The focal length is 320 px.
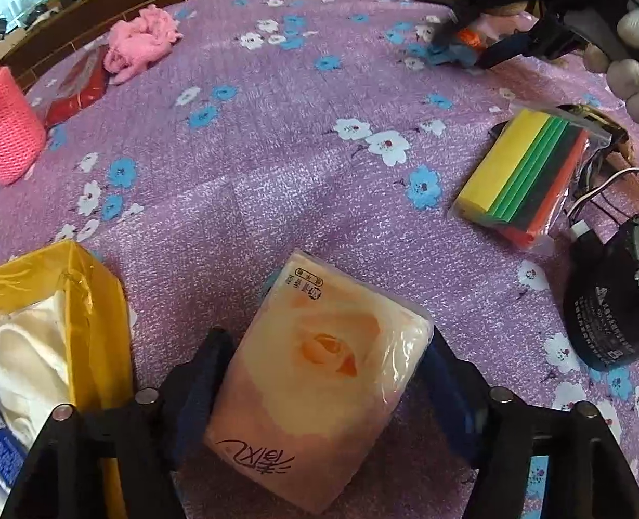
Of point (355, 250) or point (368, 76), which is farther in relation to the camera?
point (368, 76)

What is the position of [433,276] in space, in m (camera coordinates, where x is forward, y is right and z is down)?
(0.129, 0.048, 0.008)

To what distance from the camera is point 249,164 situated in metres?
0.167

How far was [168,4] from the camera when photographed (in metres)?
0.647

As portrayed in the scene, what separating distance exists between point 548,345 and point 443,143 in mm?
119

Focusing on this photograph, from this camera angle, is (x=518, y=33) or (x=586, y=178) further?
(x=518, y=33)

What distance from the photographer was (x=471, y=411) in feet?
0.227

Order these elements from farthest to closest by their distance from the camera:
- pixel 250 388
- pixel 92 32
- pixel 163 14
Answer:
pixel 92 32 > pixel 163 14 > pixel 250 388

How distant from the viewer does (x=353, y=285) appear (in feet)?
0.328

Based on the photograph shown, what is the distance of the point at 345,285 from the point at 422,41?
0.876 feet

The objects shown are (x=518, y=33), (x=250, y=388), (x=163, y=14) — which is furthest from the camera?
(x=163, y=14)

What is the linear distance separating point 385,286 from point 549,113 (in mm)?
139

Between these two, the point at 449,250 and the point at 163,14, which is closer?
the point at 449,250

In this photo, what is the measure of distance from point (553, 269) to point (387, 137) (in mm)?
112

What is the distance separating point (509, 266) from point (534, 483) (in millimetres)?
98

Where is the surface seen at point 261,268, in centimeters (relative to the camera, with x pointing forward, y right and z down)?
(13.5, -2.4, 0.4)

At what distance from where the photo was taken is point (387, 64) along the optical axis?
8.53 inches

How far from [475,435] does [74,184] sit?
0.864ft

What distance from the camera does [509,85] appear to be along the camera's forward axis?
204 mm

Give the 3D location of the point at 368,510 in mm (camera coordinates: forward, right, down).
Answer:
(88, 17, 90)

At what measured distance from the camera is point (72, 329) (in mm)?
88

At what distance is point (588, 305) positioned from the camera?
0.100 metres

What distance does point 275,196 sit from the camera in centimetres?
15.0
